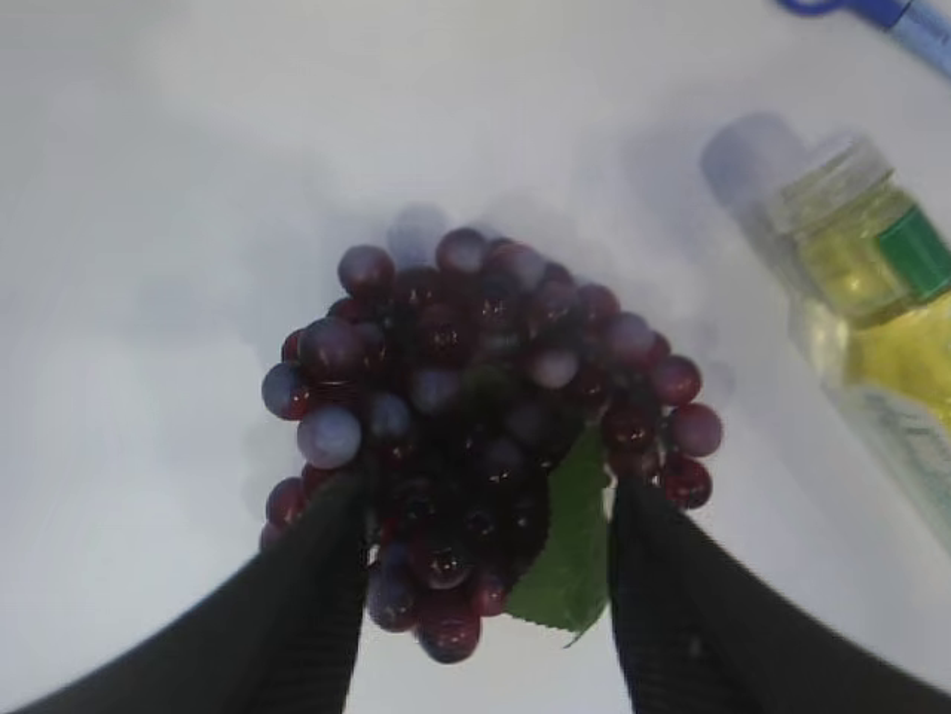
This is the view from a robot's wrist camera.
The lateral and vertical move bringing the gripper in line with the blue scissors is 16.9 cm right and 8.1 cm up.
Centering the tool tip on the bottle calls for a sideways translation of 13.1 cm right.
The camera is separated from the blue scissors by 28.7 cm.
